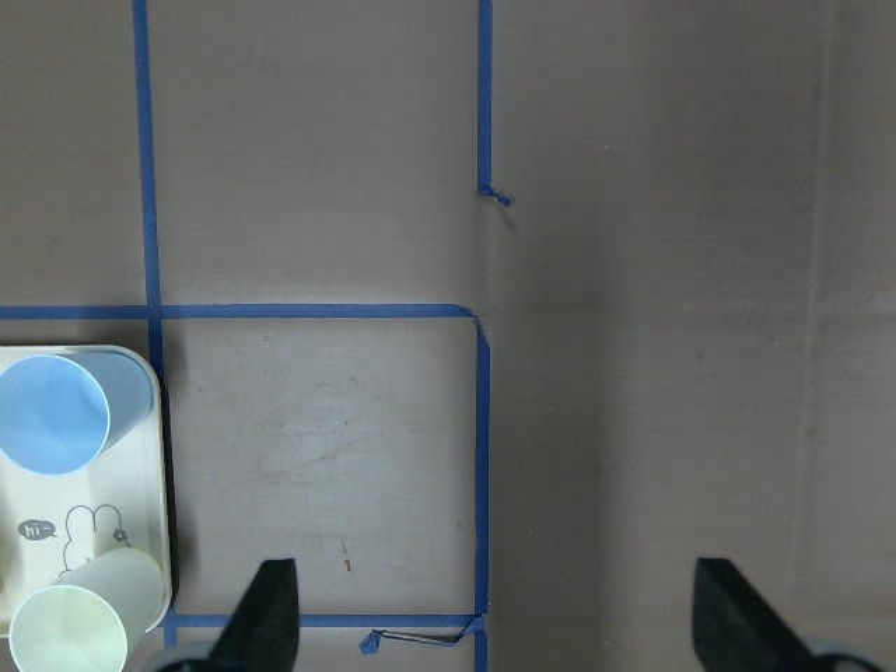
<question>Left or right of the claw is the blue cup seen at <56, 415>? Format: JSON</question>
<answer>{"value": "left"}</answer>
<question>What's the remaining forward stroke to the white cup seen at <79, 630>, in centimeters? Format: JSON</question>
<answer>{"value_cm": 28.2}</answer>
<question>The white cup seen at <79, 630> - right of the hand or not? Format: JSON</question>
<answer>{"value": false}</answer>
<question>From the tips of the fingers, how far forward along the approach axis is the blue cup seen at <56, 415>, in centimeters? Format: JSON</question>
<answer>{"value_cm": 28.3}</answer>
